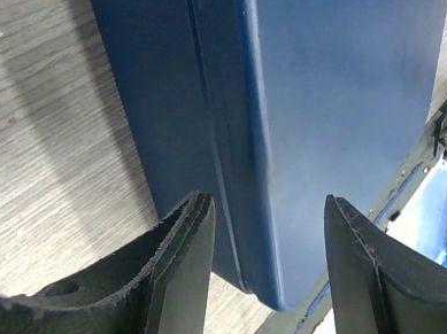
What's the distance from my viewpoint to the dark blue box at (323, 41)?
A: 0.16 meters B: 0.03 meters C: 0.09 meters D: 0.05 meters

A

